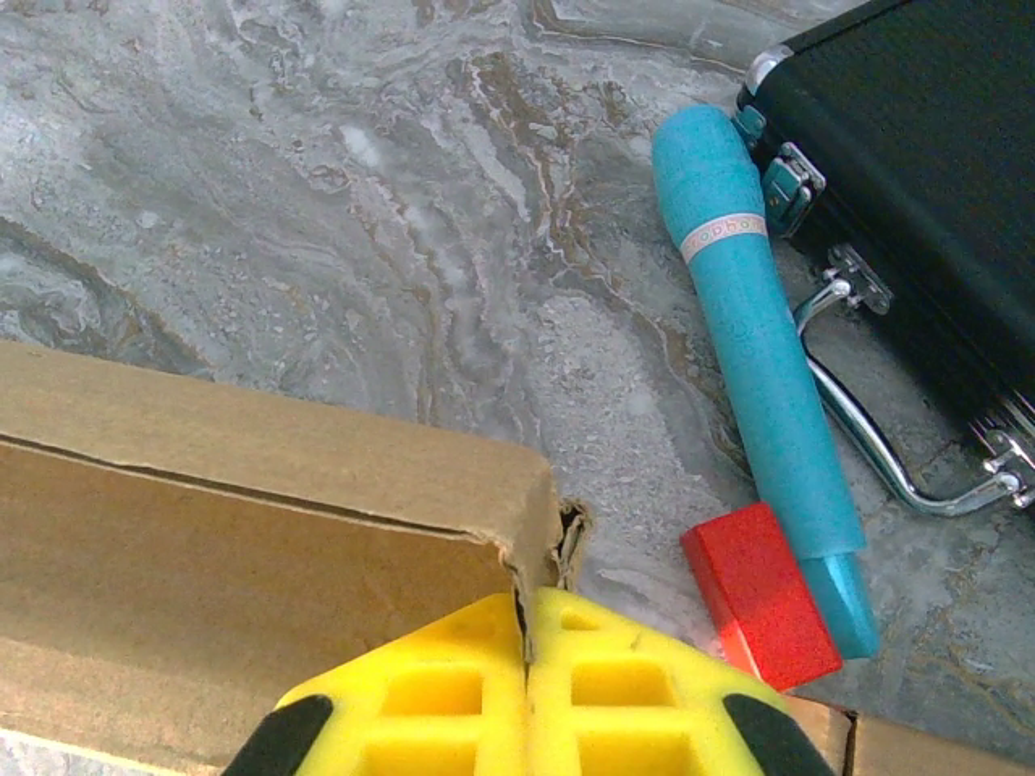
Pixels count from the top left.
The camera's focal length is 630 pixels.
1. left or right: which way does the blue tube go to reach the box at <861, 744>?
Right
2. Is the red block at <773, 634> narrower than a width of 3in? Yes or no?
Yes
3. In the camera image, is the blue tube up or down from the red block at <773, 634>?
Up
4. If you start at the blue tube and move toward the box at <861, 744> in the picture, do you go down or up?
Down
5. Relative to where the box at <861, 744> is, is the blue tube closer to the lens or farther from it?
Farther
6. camera fixed. does the red block at <773, 634> move left or right to get centred horizontally?
Left
